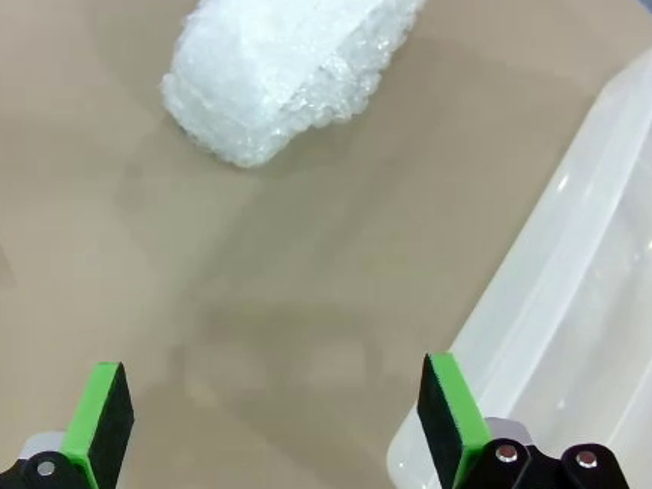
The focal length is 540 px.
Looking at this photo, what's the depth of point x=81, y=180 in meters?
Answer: 0.247
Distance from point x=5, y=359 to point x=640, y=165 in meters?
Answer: 0.404
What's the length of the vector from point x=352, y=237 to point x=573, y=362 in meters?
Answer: 0.159
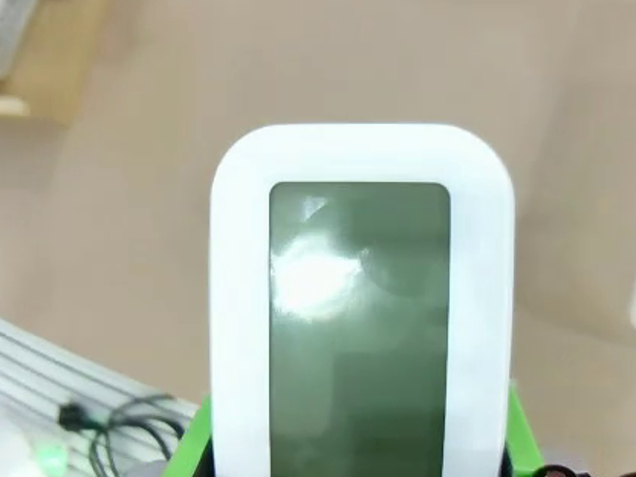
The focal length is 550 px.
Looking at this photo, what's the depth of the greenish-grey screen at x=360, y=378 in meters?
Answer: 0.109
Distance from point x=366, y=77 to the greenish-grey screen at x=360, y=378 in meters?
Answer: 0.450
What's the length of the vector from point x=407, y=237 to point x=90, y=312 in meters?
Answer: 0.532
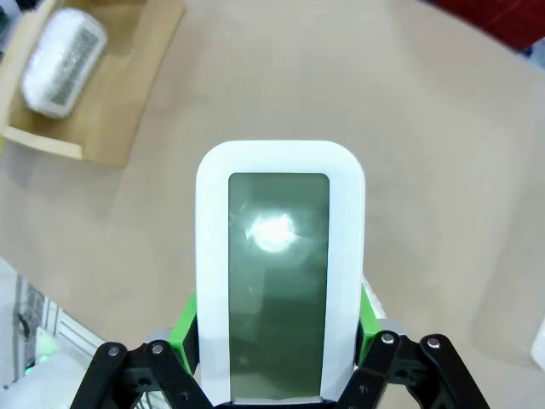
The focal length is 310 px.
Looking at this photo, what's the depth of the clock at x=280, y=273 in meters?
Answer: 0.110
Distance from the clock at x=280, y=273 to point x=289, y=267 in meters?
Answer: 0.004
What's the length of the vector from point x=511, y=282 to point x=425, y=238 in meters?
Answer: 0.148
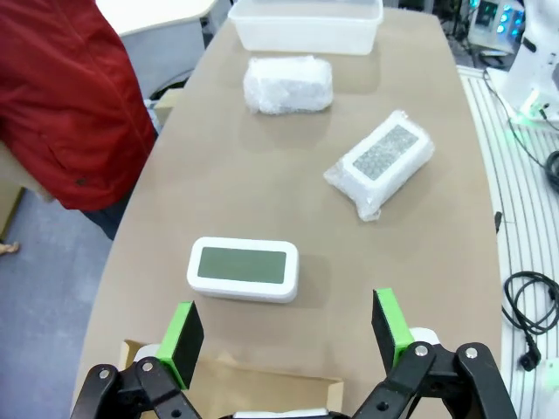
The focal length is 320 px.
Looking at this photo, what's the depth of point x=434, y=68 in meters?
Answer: 0.590
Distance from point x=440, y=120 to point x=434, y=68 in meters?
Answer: 0.171
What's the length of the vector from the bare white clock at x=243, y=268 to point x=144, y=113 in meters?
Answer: 0.552
